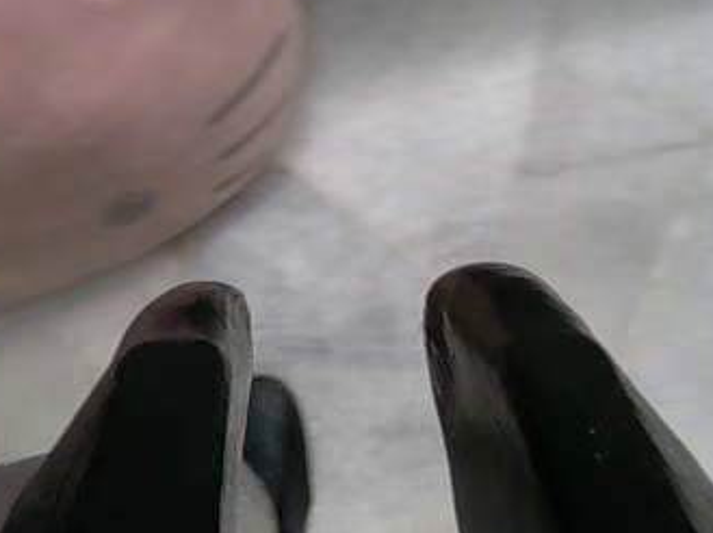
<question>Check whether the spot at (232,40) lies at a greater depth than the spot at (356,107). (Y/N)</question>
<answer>N</answer>
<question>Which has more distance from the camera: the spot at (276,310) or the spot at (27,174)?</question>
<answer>the spot at (276,310)</answer>
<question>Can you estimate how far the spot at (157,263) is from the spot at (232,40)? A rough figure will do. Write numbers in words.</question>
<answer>twenty-two centimetres</answer>
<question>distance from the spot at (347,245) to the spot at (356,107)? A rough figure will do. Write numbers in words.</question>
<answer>ten centimetres</answer>
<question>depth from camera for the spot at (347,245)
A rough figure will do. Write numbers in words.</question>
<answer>sixty-three centimetres</answer>
